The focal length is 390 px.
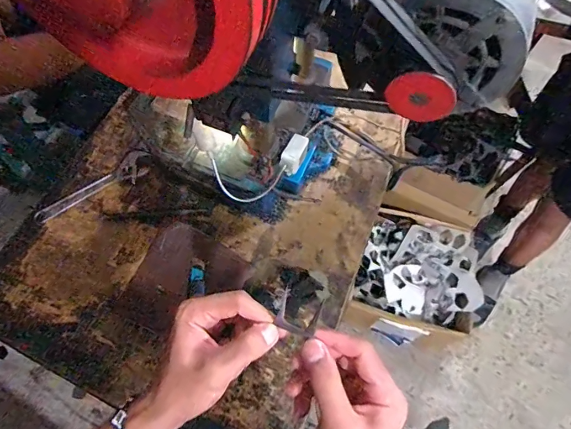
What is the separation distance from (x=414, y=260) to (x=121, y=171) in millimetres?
982

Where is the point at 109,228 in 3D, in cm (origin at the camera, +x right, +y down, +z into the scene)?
(-32.7, 2.6, 69.3)

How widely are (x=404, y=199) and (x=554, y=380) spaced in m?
0.728

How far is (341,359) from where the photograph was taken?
341 mm

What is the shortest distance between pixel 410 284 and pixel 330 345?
1069 mm

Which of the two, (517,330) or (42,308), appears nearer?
(42,308)

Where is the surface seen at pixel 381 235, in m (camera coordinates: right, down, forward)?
(0.326, 0.069, 1.383)

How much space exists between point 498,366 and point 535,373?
11.0 centimetres

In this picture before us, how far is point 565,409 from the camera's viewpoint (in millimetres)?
1330

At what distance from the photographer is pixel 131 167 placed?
73.1 centimetres

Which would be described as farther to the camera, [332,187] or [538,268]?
[538,268]

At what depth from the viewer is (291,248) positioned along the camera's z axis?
2.284ft

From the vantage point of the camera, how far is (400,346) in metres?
1.371

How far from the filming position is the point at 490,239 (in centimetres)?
150.0

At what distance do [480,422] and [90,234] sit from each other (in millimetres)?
1286

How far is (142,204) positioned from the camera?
0.706 meters

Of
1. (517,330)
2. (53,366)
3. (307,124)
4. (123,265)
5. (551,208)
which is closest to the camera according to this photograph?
(53,366)

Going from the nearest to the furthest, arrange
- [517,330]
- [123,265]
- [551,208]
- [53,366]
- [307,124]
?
[53,366], [123,265], [307,124], [551,208], [517,330]

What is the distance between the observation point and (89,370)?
0.592m

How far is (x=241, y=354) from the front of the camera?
11.80 inches

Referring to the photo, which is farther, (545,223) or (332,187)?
(545,223)

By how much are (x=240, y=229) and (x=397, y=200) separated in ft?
2.743

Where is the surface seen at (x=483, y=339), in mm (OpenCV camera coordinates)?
(660, 416, 1415)
